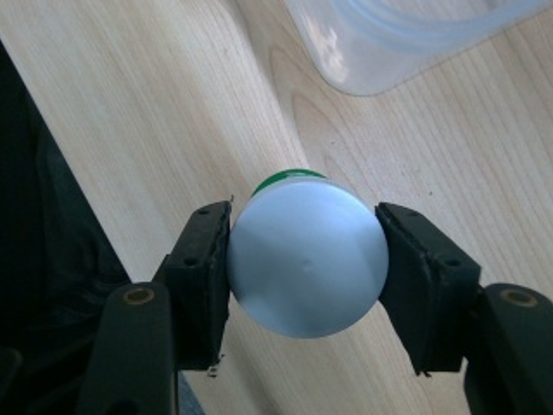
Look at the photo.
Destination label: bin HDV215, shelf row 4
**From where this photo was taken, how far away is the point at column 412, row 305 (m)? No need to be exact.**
0.08

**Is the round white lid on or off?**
On

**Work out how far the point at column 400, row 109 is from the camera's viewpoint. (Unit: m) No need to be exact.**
0.21

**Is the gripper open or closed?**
Closed around an object

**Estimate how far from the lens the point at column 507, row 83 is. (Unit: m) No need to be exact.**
0.21

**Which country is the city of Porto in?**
Portugal

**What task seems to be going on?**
Picking up or placing an item

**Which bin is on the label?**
HDV215

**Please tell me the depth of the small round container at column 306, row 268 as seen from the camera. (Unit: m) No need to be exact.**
0.08

